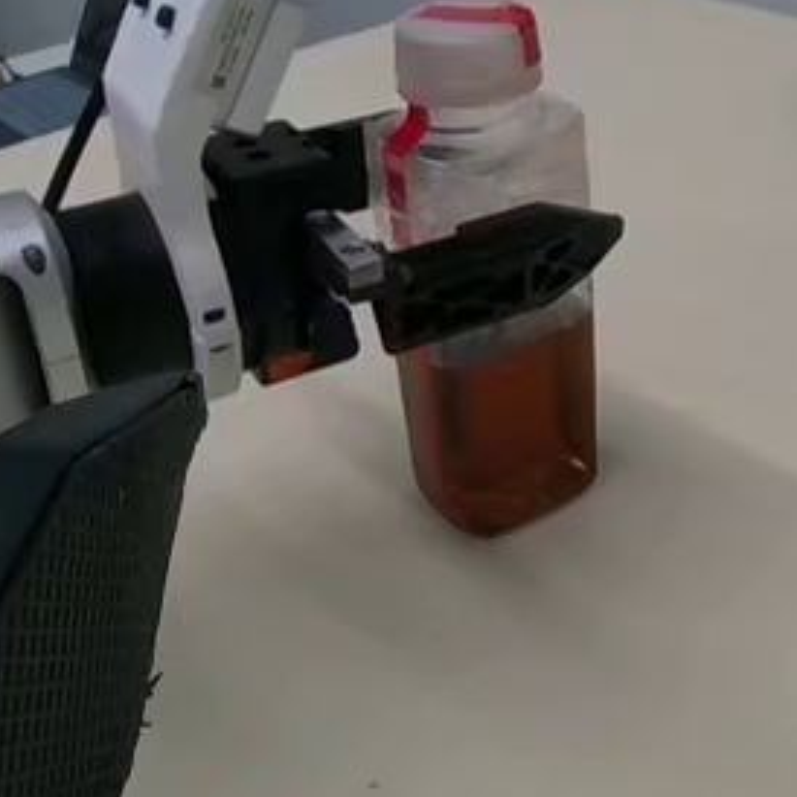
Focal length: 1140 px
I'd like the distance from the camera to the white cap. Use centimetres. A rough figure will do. About 28 cm
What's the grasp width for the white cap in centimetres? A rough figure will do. About 4 cm
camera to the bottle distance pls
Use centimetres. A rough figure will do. About 33 cm
